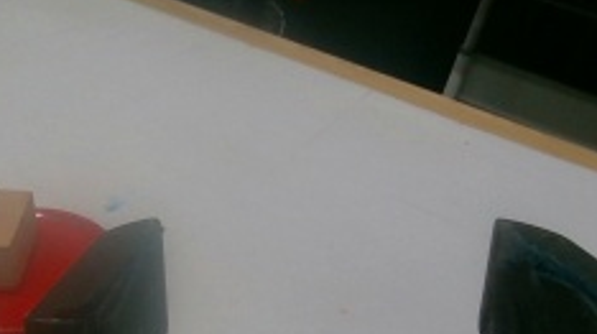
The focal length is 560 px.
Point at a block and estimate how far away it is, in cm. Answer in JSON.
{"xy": [3, 238], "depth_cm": 20.0}
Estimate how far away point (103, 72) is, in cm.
41.0
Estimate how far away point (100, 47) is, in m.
0.445
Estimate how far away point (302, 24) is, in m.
2.026
